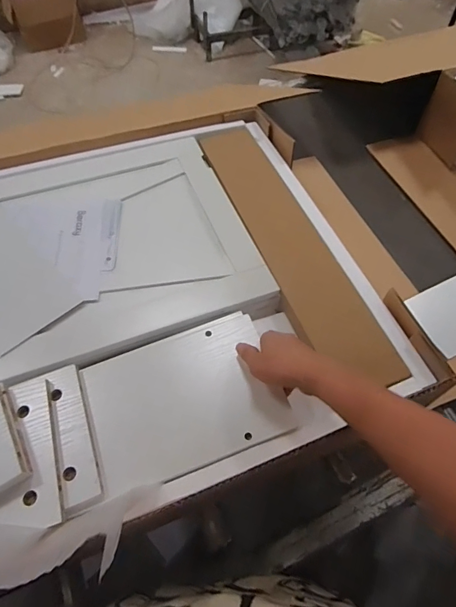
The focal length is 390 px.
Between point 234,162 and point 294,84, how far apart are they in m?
0.571

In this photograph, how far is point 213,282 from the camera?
0.600 m

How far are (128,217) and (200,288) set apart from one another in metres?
0.183

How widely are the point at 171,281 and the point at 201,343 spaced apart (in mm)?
128

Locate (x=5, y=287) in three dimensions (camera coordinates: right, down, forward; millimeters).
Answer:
(-319, -23, 563)

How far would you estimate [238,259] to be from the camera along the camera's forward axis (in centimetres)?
61.0

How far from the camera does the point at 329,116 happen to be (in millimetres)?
1015

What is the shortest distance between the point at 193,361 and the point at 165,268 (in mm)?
172

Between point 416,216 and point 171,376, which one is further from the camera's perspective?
point 416,216

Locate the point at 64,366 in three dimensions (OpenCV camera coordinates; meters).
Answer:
(-0.209, 0.080, 0.501)

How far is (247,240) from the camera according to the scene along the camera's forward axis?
62.3 centimetres

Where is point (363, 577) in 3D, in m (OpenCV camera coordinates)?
(0.394, 0.797, 1.141)

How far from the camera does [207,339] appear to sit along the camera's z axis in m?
0.527

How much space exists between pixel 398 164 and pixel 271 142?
0.370m

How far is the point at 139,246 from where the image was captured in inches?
24.76

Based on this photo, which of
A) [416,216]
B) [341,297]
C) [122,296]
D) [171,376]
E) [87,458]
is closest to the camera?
[87,458]

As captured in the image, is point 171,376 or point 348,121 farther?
point 348,121

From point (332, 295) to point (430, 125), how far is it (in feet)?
1.833

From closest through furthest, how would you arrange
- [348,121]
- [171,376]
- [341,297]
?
[171,376]
[341,297]
[348,121]

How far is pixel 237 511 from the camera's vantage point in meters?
0.530

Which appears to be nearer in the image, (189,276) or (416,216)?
(189,276)

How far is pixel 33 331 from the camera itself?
53.3 centimetres

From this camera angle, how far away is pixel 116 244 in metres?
0.626
